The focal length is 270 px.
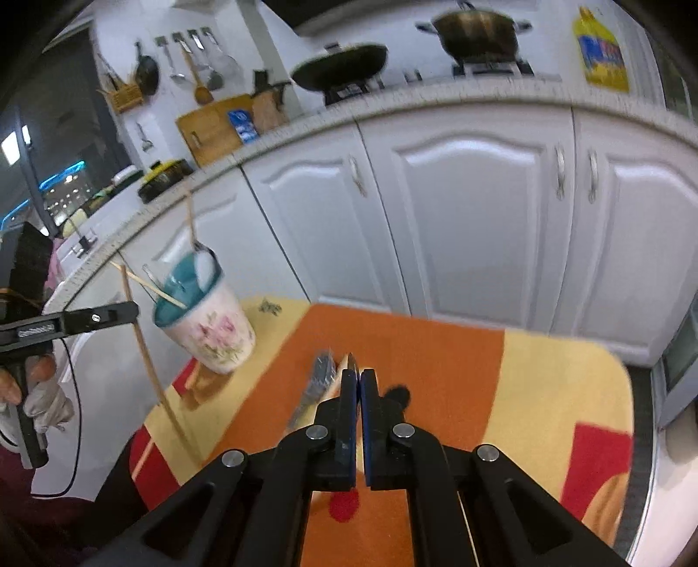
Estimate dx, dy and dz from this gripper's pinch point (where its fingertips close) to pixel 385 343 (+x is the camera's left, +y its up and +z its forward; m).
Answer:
(-0.038, -0.001, 0.168)

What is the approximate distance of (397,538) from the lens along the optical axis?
0.147 meters

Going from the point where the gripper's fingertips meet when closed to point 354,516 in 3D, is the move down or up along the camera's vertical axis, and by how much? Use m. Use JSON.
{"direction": "down", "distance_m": 0.130}

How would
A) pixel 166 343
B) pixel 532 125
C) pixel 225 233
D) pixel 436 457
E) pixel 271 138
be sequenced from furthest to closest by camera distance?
pixel 225 233 > pixel 166 343 > pixel 271 138 > pixel 532 125 > pixel 436 457

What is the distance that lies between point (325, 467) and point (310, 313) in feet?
1.042

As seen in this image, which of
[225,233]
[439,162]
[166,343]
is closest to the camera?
[439,162]

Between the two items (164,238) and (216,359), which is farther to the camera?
(164,238)

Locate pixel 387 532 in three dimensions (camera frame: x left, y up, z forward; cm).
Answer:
(-2.8, -17.2, 15.3)

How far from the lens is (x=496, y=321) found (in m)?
0.693

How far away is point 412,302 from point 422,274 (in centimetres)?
12.7

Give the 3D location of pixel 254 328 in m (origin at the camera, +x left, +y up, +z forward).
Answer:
(0.149, -0.029, 0.396)

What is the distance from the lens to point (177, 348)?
0.667 metres

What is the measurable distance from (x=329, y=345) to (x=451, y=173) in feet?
1.384

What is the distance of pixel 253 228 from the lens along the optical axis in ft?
2.743

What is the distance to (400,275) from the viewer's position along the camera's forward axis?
766mm

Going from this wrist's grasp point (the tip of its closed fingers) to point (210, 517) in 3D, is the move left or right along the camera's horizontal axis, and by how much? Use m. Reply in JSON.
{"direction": "left", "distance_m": 0.034}

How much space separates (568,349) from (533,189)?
0.359 metres

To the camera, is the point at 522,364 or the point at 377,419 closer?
the point at 377,419

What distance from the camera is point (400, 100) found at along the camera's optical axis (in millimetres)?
383

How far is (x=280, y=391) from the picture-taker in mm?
293

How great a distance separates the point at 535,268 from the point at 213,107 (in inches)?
50.99

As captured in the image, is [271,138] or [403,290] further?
[403,290]

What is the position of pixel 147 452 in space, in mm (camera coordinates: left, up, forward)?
(298, -210, 267)

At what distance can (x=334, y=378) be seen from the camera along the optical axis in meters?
0.278

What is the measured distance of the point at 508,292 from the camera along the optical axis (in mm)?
602

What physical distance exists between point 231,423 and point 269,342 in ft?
0.417

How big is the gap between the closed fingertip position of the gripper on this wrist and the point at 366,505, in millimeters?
131
